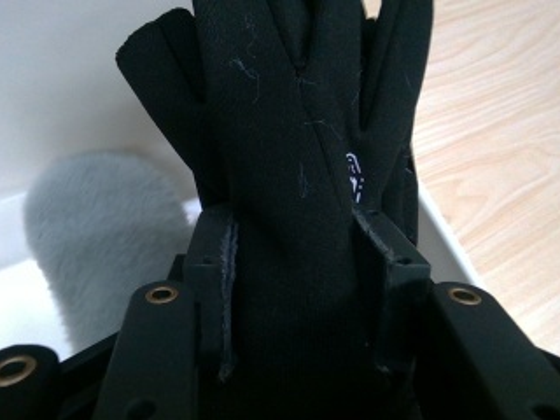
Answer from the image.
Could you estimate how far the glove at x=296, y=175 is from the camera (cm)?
8.7 cm
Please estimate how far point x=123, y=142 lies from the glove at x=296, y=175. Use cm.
21.5 cm
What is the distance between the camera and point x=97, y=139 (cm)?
24.7 cm
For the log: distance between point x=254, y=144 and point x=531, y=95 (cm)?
38.8 cm
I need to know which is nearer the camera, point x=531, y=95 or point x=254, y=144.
Point x=254, y=144
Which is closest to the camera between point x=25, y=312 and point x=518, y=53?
Point x=25, y=312
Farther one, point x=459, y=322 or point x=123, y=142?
Point x=123, y=142
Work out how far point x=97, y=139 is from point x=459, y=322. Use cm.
24.7 cm
